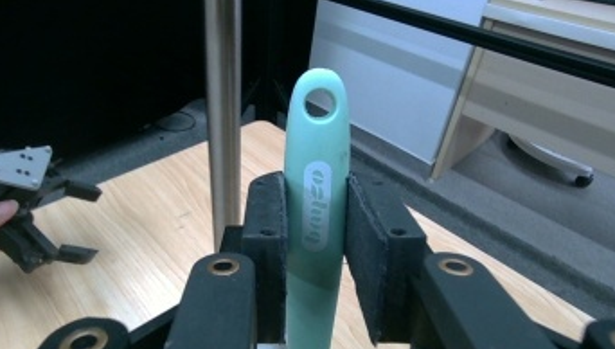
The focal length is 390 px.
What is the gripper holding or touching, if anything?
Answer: It is holding a mint-green handle with a rounded end between its two dark fingers.
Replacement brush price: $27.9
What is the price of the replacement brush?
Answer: The replacement brush costs $27.9.
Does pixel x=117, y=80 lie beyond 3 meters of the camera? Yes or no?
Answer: No.
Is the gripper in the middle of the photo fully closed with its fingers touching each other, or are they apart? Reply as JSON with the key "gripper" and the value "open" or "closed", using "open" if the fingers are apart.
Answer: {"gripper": "open"}
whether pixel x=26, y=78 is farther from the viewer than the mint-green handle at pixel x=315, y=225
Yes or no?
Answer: Yes.
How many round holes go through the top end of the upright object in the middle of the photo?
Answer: Just one hole
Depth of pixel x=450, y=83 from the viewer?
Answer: 1.50 meters.
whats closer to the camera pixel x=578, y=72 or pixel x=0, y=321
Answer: Pixel x=0, y=321.
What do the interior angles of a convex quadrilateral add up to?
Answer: They add up to 360 degrees.
